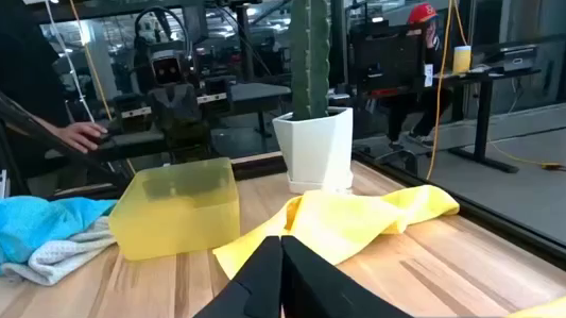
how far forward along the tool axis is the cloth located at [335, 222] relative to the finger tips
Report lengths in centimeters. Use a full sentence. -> To be level with the cloth located at [335, 222], the gripper must still advance 31.4 cm.
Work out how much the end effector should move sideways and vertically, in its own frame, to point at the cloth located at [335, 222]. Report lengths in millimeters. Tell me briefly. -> Move 102 mm right and 140 mm down.
